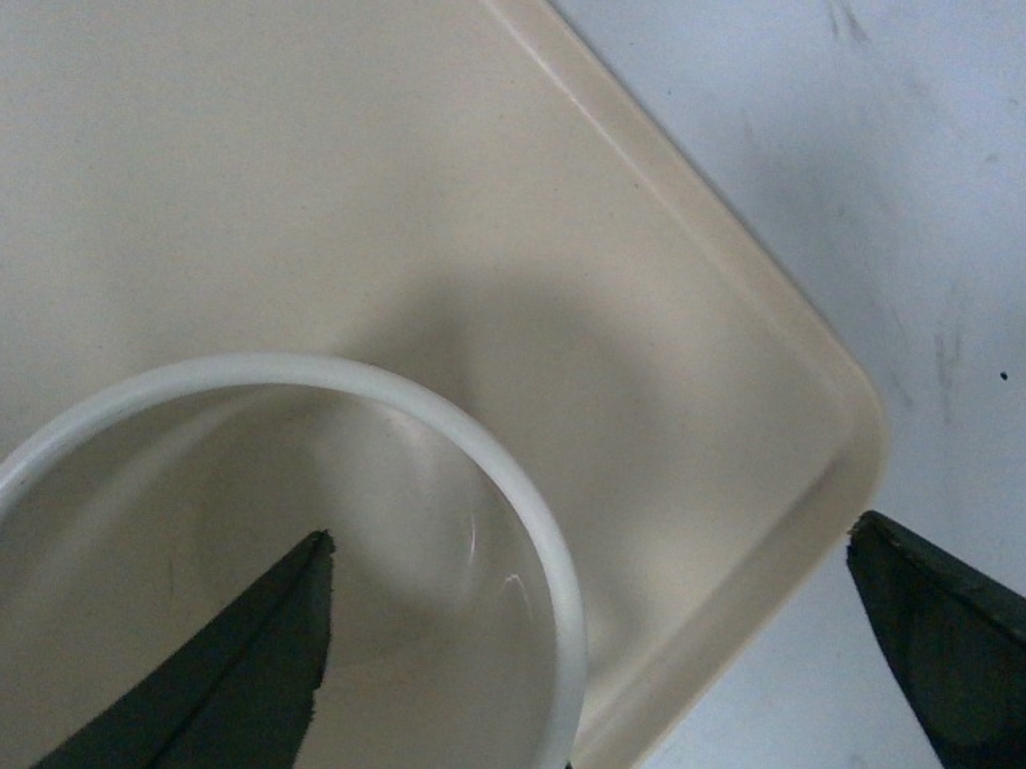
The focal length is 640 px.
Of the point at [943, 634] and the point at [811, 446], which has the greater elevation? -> The point at [943, 634].
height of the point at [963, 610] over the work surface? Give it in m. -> About 0.118 meters.
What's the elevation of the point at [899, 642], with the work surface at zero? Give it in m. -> About 0.105 meters.
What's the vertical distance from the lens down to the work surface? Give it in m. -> About 0.185 meters.
